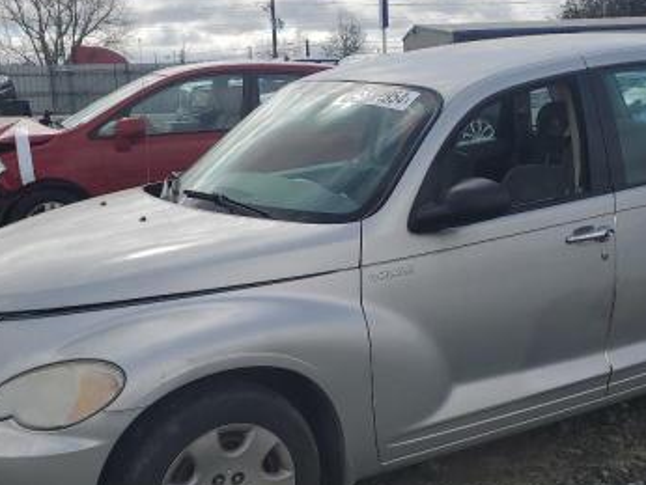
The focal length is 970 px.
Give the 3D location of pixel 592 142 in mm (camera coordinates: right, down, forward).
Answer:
(1071, -395, 3842)

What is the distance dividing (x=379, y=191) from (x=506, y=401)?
920 millimetres

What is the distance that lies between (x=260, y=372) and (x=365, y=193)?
0.77 metres

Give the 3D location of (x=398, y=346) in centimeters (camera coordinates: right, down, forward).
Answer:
(26, 36, 330)

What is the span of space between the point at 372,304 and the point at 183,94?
548 centimetres

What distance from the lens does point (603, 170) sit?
3.83 m

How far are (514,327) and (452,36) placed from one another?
98.9 feet

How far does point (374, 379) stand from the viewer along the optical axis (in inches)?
128

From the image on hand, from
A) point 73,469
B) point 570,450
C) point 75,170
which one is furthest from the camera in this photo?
point 75,170

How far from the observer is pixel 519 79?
381 centimetres

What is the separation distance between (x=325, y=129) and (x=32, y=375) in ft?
5.20

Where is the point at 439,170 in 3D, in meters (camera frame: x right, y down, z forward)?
(0.42, -0.26, 3.51)

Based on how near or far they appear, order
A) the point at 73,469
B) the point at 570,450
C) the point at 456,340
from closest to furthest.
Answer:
the point at 73,469
the point at 456,340
the point at 570,450

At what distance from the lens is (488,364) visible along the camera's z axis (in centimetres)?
353

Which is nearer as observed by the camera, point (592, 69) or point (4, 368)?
point (4, 368)

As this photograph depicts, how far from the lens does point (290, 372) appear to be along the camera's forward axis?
3.14 meters

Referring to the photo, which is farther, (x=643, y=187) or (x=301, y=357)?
(x=643, y=187)

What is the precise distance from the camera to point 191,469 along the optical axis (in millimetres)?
3000

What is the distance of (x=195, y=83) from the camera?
840cm

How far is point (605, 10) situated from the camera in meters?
68.3

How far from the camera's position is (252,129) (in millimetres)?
4290

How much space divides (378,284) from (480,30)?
99.9ft

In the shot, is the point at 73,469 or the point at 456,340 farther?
the point at 456,340
